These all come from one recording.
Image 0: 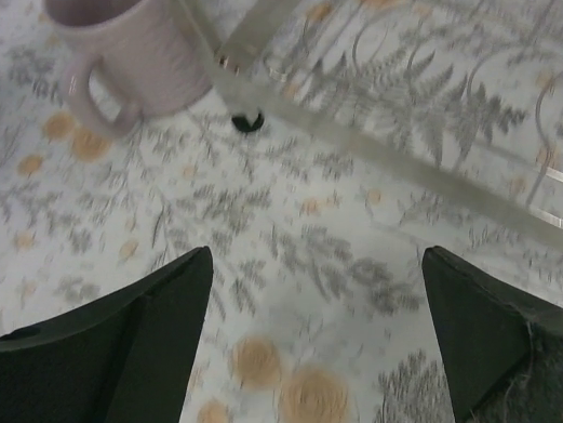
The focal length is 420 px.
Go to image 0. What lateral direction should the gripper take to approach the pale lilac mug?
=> left
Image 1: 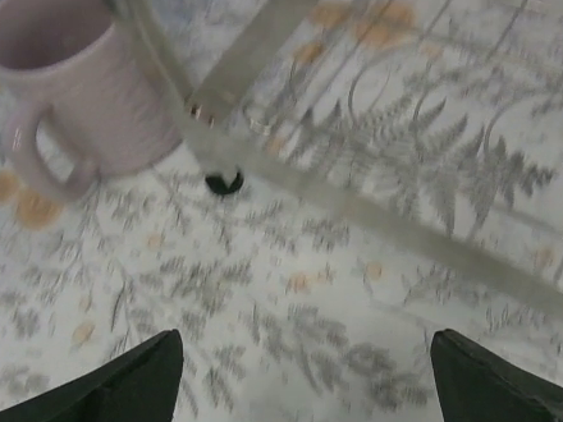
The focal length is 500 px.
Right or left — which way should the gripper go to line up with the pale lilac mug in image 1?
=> left
